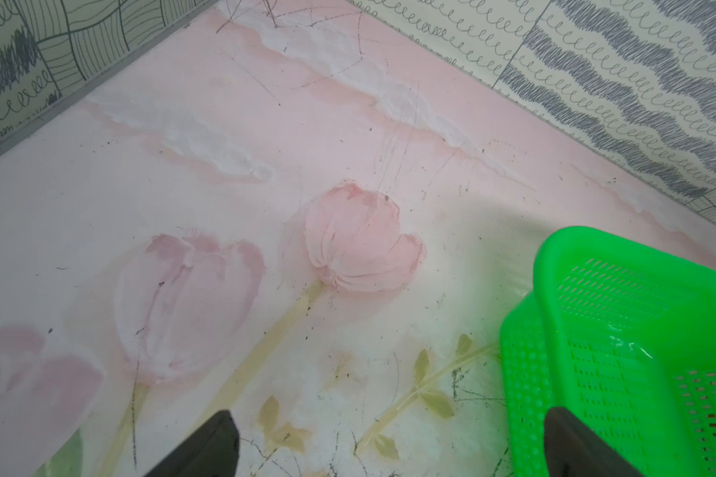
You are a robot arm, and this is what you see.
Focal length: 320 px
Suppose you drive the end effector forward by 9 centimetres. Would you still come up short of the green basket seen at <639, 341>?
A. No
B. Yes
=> B.
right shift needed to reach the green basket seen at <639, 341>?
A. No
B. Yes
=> B.
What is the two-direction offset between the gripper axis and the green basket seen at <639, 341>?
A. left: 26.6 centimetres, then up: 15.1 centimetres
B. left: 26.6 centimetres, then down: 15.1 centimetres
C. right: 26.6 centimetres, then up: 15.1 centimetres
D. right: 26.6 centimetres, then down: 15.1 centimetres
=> D.
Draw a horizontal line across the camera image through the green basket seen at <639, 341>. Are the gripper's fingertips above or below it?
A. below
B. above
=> A.
